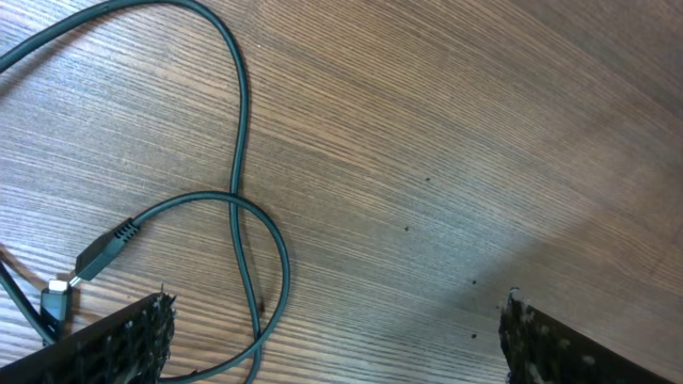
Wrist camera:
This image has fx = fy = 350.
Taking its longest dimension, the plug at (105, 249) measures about 45mm.
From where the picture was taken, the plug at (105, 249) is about 207mm away.
